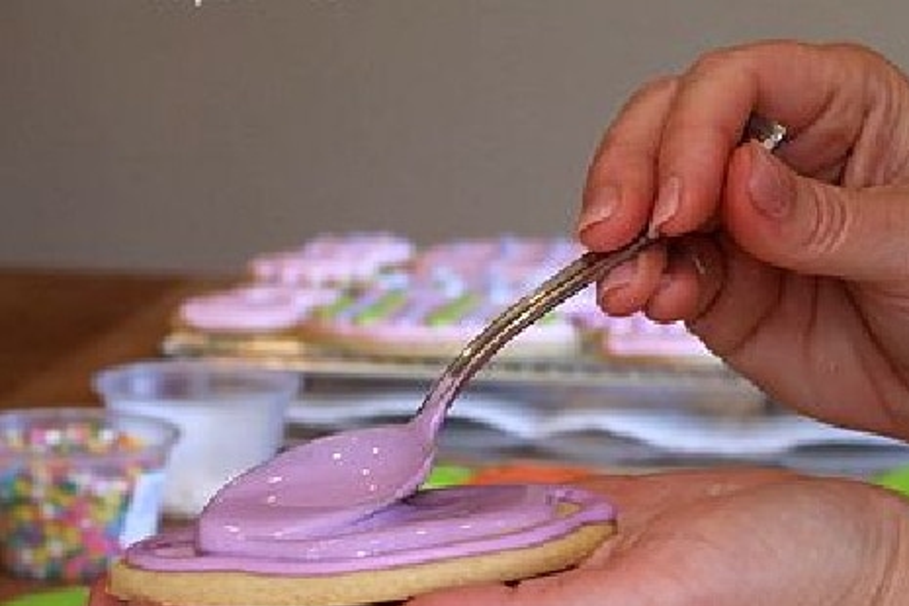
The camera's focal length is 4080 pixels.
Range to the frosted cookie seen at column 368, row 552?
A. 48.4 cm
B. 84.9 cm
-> B
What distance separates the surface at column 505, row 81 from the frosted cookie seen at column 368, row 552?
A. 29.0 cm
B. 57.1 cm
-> B
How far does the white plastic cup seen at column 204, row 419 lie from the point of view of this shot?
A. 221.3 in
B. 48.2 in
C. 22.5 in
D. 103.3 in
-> B
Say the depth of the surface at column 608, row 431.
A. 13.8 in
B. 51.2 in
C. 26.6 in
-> B
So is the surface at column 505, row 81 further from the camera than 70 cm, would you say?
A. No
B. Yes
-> B
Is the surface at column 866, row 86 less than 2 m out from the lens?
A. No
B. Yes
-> B
